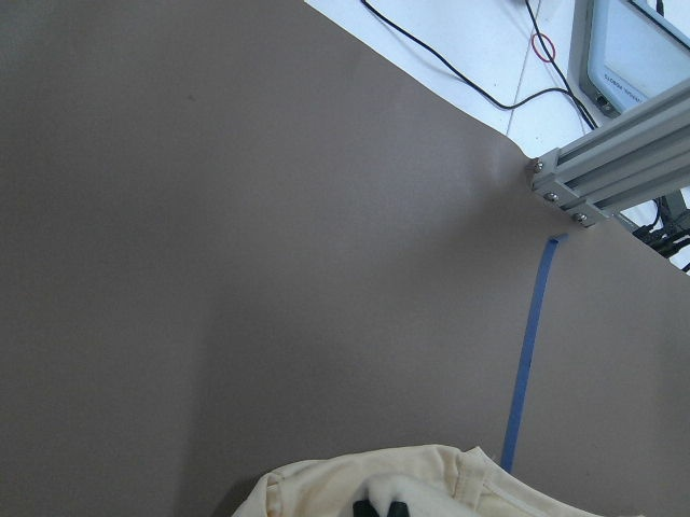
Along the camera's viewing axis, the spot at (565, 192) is 38.5 centimeters out.
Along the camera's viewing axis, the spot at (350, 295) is 30.6 centimeters out.
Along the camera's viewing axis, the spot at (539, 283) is 38.0 centimeters out.
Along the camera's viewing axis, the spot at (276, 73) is 32.4 centimeters out.
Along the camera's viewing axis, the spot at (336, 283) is 30.4 centimeters out.
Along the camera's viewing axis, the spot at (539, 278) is 38.1 centimeters out.
